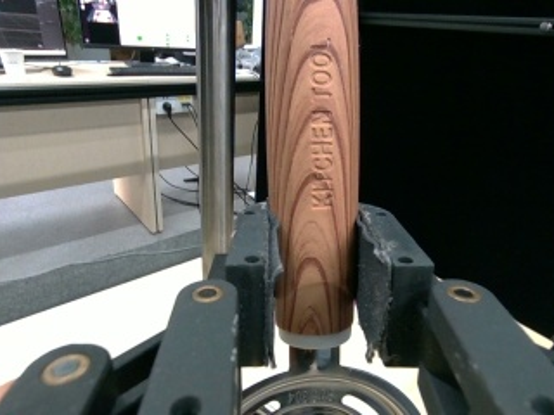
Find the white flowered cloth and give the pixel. I can't spot any white flowered cloth.
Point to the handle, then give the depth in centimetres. 314,163, 9.4 centimeters
